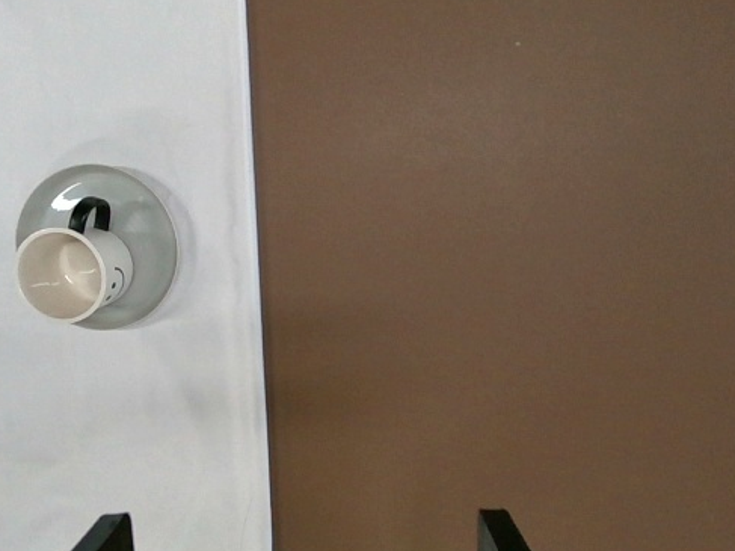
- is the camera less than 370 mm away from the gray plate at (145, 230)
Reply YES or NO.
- NO
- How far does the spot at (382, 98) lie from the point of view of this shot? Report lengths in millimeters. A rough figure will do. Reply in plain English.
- The spot at (382, 98) lies at roughly 636 mm from the camera.
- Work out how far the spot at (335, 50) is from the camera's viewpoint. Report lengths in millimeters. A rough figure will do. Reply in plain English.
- The depth of the spot at (335, 50) is 631 mm.
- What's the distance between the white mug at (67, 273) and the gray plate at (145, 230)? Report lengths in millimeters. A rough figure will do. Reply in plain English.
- The vector from the white mug at (67, 273) to the gray plate at (145, 230) has a length of 95 mm.
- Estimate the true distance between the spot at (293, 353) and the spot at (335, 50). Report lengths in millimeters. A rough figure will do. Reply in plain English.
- The Euclidean distance from the spot at (293, 353) to the spot at (335, 50) measures 334 mm.
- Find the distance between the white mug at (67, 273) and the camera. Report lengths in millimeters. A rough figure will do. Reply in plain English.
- The white mug at (67, 273) sits 612 mm from the camera.
